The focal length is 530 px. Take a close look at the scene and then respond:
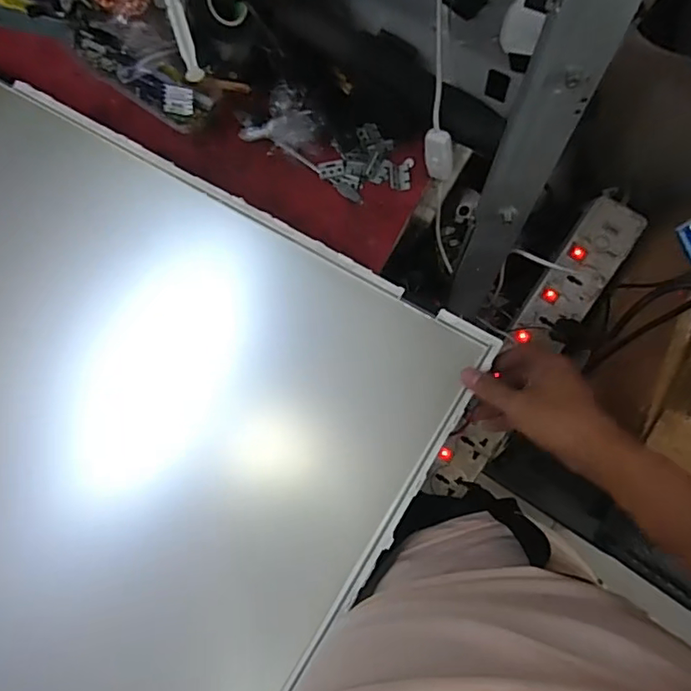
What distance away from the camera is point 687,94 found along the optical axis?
572 millimetres

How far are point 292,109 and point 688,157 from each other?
0.462 metres

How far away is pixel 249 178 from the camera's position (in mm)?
531

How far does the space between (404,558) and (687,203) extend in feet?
1.852

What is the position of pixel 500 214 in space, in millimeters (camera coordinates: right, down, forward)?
(129, -110, 462)

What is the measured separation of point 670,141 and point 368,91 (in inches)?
14.85

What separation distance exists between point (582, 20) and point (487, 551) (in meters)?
0.397

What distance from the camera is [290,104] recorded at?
52.1cm

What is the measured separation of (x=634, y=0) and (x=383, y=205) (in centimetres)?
26.6

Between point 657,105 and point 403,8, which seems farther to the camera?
point 657,105

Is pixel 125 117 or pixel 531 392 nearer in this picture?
pixel 531 392

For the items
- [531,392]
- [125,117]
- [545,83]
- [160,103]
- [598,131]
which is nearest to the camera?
[545,83]

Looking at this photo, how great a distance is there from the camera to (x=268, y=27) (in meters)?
0.463

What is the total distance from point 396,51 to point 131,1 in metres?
0.239

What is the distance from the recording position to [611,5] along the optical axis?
0.998 ft

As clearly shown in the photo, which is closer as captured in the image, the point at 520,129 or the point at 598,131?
the point at 520,129

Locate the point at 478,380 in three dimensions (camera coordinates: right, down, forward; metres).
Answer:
(0.110, 0.031, 0.453)

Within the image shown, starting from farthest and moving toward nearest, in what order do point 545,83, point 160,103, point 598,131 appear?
1. point 598,131
2. point 160,103
3. point 545,83

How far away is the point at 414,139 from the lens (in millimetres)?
520

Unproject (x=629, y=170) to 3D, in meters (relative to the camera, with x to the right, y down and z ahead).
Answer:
(0.361, -0.222, 0.718)

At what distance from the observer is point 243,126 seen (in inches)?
21.51

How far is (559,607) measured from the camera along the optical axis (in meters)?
0.368

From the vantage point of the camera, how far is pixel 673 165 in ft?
2.207
